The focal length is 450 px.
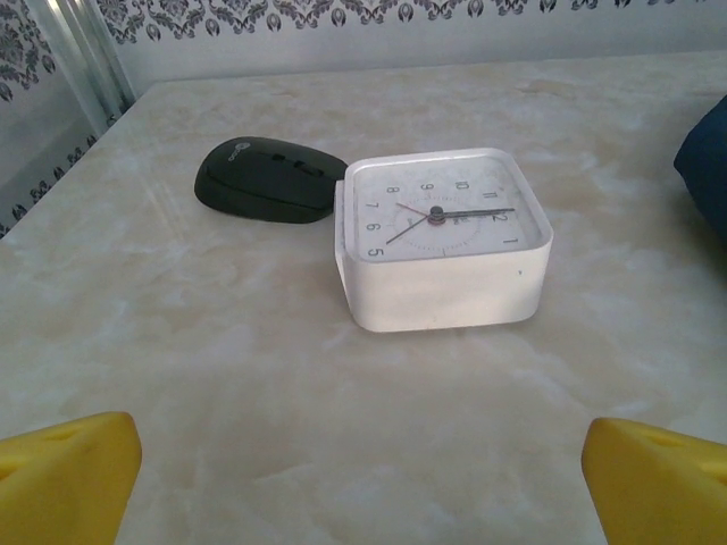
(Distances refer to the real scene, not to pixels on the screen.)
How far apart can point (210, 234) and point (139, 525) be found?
0.521ft

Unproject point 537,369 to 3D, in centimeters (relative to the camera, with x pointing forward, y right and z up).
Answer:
(18.0, 7.4, -3.8)

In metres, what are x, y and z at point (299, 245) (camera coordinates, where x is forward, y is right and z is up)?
(0.250, -0.032, 0.017)

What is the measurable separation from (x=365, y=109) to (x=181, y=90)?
197mm

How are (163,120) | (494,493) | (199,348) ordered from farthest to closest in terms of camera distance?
(163,120) → (199,348) → (494,493)

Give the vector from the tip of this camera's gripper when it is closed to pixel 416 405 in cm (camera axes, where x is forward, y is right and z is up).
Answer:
(8.1, 2.3, -1.7)

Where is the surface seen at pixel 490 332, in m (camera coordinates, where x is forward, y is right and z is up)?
(0.196, 0.059, -0.024)

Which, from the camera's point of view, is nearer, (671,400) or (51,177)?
(671,400)

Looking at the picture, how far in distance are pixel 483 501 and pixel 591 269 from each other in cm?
12.5

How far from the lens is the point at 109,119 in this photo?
45.4cm

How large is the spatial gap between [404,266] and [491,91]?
0.254 meters

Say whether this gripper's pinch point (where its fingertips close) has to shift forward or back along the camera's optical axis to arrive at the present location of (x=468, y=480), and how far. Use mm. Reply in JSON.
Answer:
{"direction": "forward", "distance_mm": 59}

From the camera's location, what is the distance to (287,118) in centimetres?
36.3

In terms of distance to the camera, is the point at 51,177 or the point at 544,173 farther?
the point at 51,177

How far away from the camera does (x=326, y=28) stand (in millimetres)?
399

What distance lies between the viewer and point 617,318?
19.4cm

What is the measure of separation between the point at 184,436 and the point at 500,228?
0.154m

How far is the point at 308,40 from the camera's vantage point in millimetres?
408

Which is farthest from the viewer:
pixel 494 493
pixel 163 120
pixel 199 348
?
pixel 163 120

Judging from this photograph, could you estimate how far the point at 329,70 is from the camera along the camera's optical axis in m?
0.424

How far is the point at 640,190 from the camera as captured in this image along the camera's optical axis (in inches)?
9.98

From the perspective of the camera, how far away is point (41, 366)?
0.209m

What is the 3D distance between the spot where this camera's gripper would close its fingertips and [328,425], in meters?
0.083

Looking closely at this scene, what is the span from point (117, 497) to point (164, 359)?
4.85 inches

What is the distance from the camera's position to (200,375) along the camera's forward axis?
0.195 meters

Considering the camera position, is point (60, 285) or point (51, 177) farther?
point (51, 177)

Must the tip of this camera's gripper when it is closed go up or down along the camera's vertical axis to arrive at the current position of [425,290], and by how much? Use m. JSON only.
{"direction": "up", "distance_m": 0.029}
